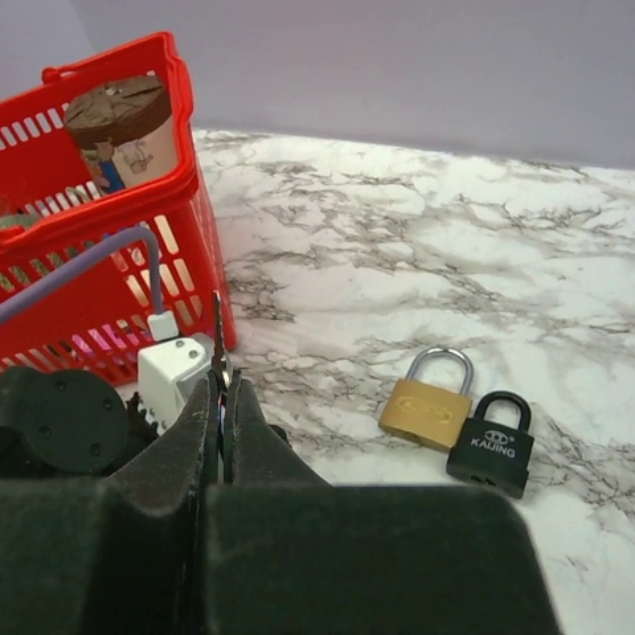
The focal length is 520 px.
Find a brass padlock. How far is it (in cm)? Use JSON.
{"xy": [423, 413], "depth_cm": 44.6}
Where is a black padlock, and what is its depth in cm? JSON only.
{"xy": [491, 453], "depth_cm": 39.8}
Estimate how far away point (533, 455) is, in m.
0.414
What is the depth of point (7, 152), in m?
0.631
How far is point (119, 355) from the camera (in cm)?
51.4
